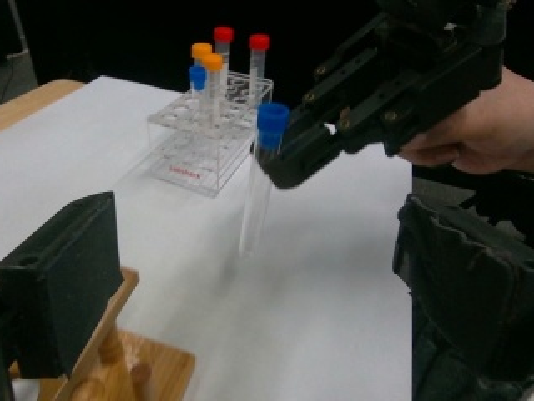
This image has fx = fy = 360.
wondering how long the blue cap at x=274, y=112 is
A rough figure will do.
2 cm
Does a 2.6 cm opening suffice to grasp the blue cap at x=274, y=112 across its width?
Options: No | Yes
Yes
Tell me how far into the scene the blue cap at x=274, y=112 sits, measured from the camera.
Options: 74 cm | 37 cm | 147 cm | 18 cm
18 cm
